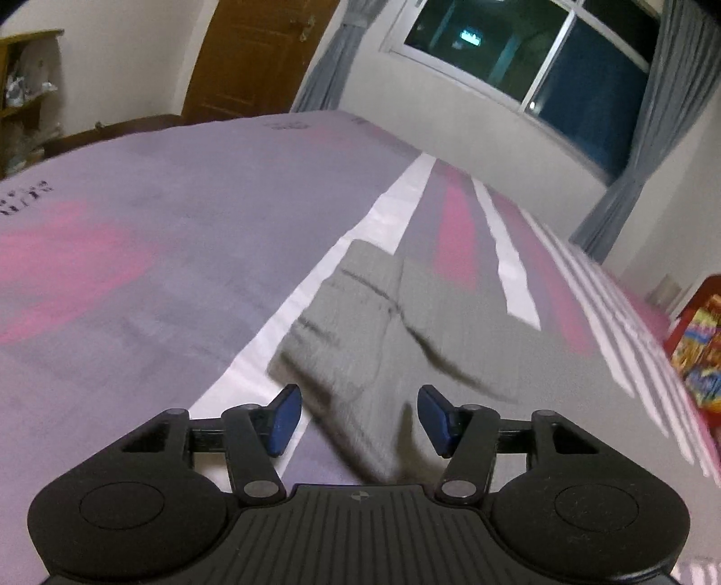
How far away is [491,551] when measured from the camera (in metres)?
0.043

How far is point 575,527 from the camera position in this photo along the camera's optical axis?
0.042 metres

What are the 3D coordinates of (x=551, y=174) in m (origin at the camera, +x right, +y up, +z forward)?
(1.062, 0.766, 1.560)

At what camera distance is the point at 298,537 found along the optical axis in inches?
1.87

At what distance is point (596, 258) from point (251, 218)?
205.0 cm

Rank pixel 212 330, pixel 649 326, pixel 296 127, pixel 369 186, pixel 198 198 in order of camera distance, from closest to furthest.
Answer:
pixel 212 330 → pixel 198 198 → pixel 369 186 → pixel 296 127 → pixel 649 326

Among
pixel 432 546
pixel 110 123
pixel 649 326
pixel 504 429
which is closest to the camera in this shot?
pixel 432 546

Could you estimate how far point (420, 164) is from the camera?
0.814m

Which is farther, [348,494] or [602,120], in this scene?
[602,120]

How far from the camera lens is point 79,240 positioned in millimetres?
184

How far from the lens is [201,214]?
0.266 metres

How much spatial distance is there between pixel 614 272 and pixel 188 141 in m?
2.359

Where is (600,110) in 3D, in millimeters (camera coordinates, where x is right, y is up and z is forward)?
(1387, 1167, 1315)

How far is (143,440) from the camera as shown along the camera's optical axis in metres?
0.074

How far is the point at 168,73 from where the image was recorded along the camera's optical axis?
127.9cm

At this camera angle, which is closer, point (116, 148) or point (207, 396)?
point (207, 396)

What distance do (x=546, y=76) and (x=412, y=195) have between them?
1.631 meters

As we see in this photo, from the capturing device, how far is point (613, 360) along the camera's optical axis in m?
0.418

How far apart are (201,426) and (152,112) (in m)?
2.094

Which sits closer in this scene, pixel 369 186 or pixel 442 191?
pixel 369 186

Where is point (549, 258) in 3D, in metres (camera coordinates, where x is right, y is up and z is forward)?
(0.426, 0.119, 0.674)

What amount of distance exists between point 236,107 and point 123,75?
689 mm

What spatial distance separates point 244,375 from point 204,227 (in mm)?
151
